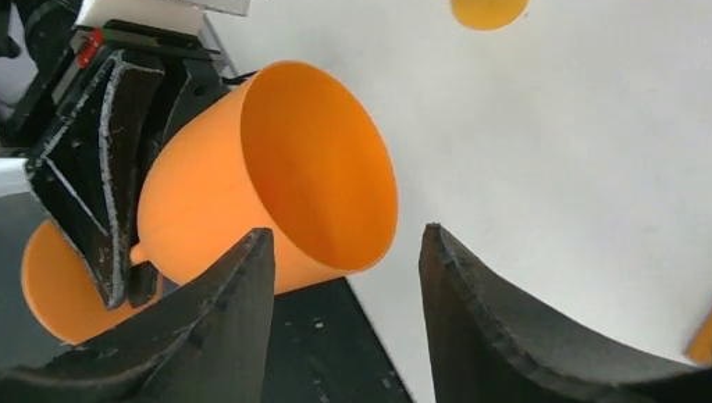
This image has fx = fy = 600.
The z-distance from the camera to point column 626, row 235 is 0.472 m.
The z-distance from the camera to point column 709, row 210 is 0.457 m.
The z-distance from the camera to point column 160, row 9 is 0.256 m.
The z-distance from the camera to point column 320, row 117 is 0.250 m.
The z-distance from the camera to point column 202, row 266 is 0.217 m.
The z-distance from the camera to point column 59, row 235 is 0.304 m.
